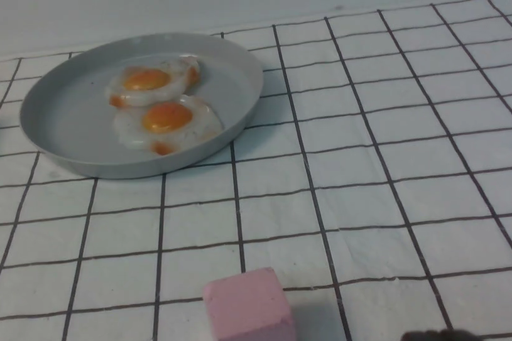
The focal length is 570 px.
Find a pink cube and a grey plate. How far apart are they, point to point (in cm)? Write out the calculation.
Pink cube: pixel (245, 297), depth ≈ 25.5 cm
Grey plate: pixel (66, 110), depth ≈ 46.9 cm
Difference in the image plane ≈ 18.7 cm
Depth difference = 46.9 - 25.5 = 21.4 cm
Total distance = sqrt(difference in the image plane^2 + depth difference^2) = sqrt(18.7^2 + 21.4^2) = 28.4 cm
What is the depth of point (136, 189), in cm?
38.4
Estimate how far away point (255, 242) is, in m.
0.334
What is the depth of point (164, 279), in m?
0.321
